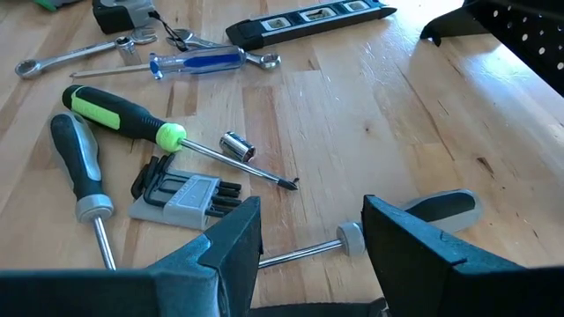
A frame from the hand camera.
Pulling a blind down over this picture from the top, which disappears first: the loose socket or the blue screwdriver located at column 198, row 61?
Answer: The blue screwdriver.
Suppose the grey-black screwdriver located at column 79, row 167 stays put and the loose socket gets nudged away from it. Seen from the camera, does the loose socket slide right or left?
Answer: Right.
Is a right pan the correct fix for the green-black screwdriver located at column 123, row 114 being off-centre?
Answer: No.
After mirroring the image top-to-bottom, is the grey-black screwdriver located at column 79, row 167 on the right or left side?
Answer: Left.
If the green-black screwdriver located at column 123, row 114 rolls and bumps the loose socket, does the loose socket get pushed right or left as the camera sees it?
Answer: Right.
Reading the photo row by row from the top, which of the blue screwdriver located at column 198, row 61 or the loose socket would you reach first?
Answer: The blue screwdriver.
